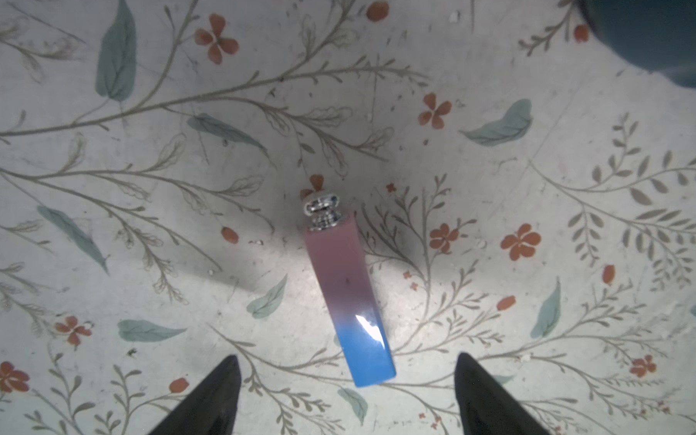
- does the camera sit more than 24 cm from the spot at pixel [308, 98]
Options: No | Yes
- No
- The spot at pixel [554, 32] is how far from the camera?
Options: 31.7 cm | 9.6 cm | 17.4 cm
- 9.6 cm
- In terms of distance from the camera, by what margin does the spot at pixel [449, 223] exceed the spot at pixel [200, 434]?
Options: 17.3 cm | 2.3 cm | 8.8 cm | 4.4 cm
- 4.4 cm
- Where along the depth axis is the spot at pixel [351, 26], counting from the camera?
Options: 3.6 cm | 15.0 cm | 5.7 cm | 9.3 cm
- 9.3 cm
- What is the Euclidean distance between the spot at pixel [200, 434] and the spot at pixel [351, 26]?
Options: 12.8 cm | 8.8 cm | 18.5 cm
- 12.8 cm
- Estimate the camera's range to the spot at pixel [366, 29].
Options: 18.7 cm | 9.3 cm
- 9.3 cm
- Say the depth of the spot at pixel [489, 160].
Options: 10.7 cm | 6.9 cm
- 10.7 cm
